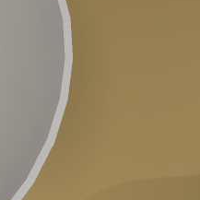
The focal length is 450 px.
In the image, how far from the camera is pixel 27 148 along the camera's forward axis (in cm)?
18.1

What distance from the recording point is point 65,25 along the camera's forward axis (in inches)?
6.94

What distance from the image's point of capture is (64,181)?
208 mm

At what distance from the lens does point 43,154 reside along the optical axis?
162 millimetres

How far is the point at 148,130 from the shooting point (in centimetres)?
21.3

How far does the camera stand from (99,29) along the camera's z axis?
22.9cm

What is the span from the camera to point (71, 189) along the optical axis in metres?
0.207

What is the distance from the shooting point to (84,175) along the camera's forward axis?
0.208 m

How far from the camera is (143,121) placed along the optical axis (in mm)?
214
